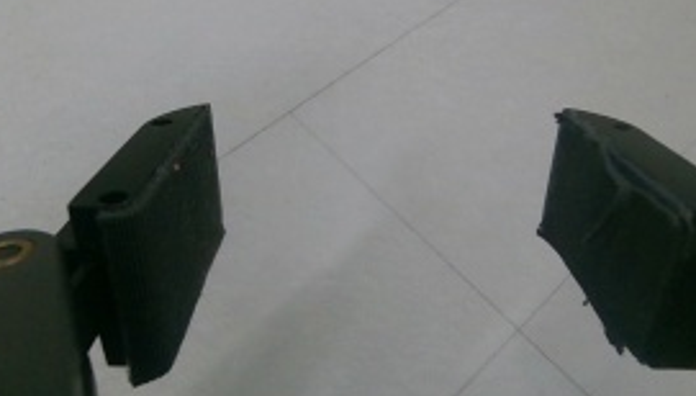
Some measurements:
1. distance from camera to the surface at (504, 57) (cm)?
19.0cm
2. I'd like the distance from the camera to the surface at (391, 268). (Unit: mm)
151mm
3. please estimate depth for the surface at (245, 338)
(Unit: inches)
5.5in
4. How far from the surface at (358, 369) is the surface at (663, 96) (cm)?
13.6cm
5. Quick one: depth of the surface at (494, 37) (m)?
0.195m
